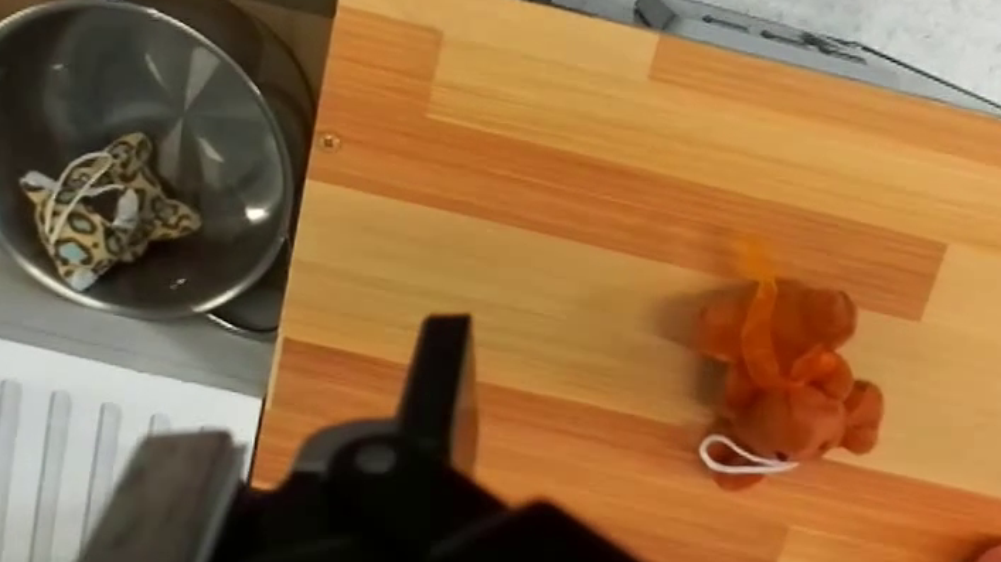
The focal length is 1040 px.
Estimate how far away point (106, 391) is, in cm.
38.4
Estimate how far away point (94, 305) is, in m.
0.416
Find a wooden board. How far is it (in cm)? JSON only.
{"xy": [561, 153], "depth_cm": 35.7}
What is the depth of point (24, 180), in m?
0.418
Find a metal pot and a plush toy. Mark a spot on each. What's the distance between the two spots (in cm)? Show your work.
Metal pot: at (145, 58), depth ≈ 44.4 cm
Plush toy: at (793, 412), depth ≈ 33.2 cm
Offset in the image plane ≈ 28.7 cm
Depth offset = 44.4 - 33.2 = 11.2 cm
Distance = √(offset in the image plane² + depth offset²) = √(28.7² + 11.2²) = 30.8 cm
